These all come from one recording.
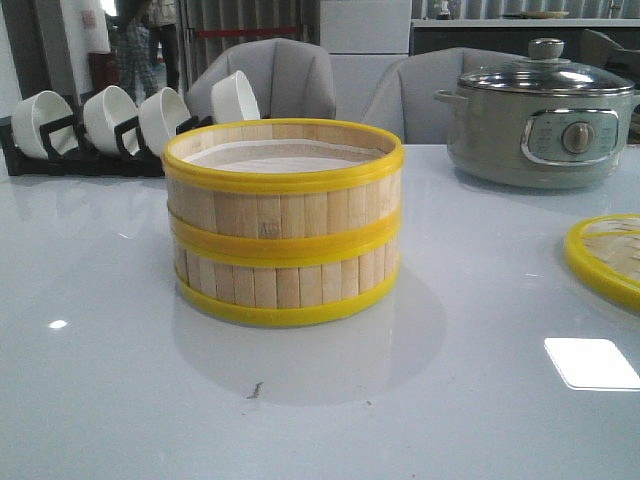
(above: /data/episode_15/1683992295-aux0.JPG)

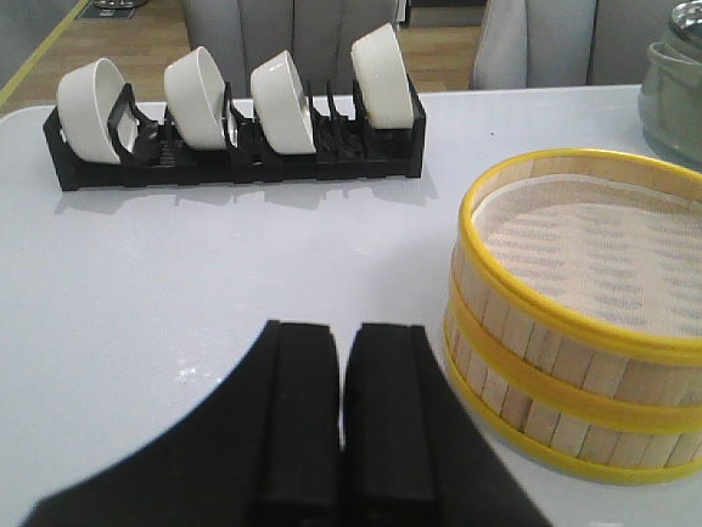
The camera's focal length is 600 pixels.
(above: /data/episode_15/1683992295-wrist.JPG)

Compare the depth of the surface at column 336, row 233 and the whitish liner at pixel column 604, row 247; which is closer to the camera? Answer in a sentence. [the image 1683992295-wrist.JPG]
The whitish liner at pixel column 604, row 247 is closer.

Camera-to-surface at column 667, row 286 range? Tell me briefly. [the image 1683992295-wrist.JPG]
Roughly 41.7 centimeters.

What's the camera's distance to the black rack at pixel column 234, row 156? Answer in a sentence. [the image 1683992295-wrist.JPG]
The camera is 65.7 centimeters from the black rack at pixel column 234, row 156.

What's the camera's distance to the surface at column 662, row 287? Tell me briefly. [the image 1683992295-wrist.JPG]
Around 41.7 centimeters.

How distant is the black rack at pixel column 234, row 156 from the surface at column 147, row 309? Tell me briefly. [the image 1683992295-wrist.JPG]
Approximately 21.5 centimeters.

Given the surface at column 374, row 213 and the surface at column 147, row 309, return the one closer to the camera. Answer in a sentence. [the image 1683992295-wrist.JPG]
It looks like the surface at column 147, row 309 is nearer.

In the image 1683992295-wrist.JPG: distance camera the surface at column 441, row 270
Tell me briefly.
Looks like 56.9 centimeters.

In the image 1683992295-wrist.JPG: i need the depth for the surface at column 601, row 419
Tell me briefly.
Close to 37.0 centimeters.

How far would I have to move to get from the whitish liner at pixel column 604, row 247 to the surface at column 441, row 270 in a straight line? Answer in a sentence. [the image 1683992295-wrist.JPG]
My estimate is 15.9 centimeters.

